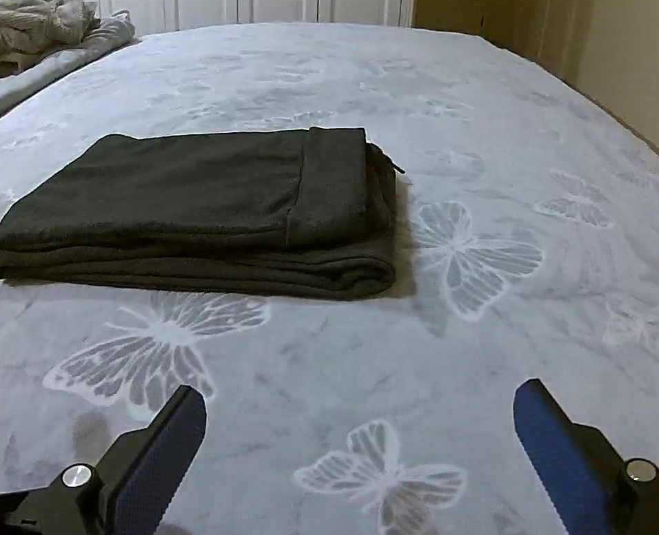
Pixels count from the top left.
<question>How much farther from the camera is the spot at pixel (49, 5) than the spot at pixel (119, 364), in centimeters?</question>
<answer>69.5</answer>
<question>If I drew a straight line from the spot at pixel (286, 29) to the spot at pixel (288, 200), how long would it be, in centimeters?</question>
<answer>115.5</answer>
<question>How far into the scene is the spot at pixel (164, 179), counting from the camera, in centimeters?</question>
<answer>33.8</answer>
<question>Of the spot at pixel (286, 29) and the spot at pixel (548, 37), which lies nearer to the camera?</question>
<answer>spot at pixel (286, 29)</answer>
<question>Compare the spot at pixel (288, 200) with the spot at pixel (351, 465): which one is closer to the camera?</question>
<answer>spot at pixel (351, 465)</answer>
